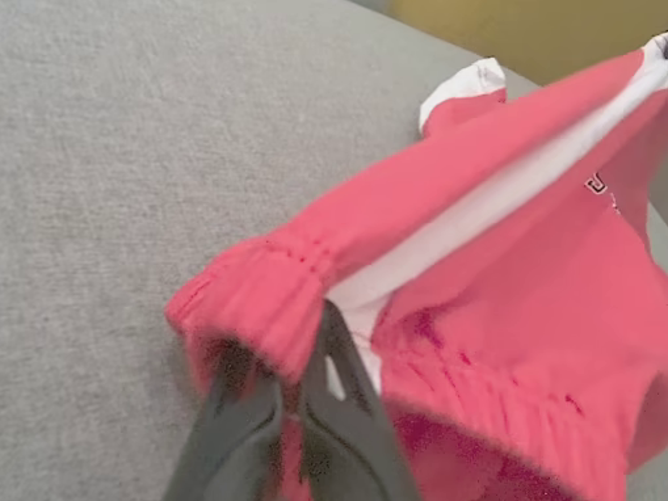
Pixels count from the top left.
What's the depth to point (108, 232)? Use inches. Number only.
6
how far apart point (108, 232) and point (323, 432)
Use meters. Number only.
0.11
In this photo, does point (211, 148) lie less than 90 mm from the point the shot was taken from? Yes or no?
No
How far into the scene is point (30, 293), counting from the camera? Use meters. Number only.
0.14
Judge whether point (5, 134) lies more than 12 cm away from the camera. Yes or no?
Yes
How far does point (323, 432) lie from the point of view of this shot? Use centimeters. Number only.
8
